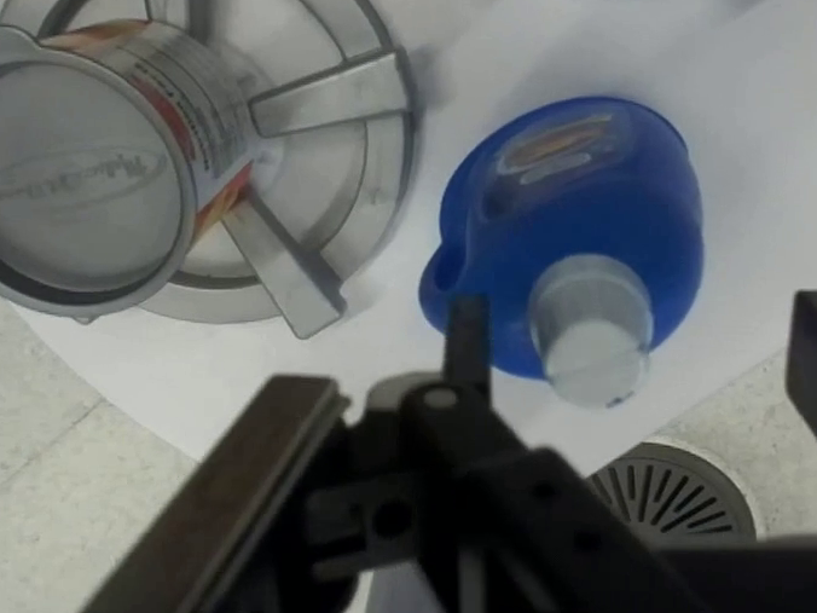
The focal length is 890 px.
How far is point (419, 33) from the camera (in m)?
0.267
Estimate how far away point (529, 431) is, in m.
0.313
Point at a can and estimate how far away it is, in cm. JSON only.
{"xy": [83, 136], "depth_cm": 20.8}
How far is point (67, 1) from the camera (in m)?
0.266
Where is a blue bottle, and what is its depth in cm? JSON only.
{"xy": [572, 212], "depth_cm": 18.5}
